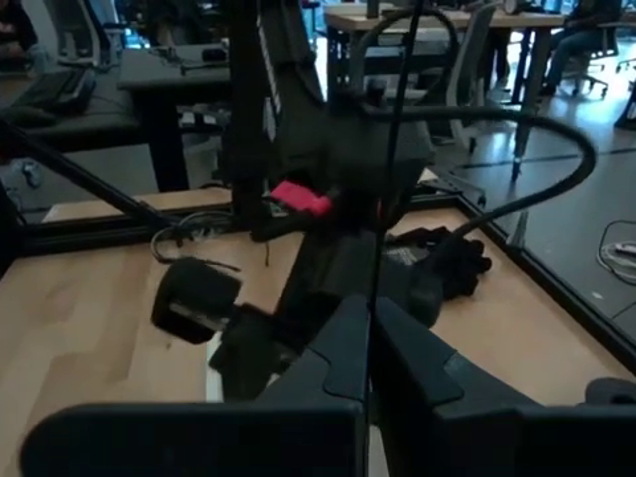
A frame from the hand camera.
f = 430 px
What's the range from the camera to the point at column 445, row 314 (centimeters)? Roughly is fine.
Close to 53 cm.

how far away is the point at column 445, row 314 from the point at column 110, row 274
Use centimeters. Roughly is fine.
About 46 cm apart.

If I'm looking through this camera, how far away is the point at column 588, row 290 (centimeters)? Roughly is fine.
Looks like 184 cm.

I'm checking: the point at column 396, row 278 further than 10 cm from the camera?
Yes

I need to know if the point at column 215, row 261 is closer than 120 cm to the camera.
Yes

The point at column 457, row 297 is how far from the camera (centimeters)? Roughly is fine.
56 cm.

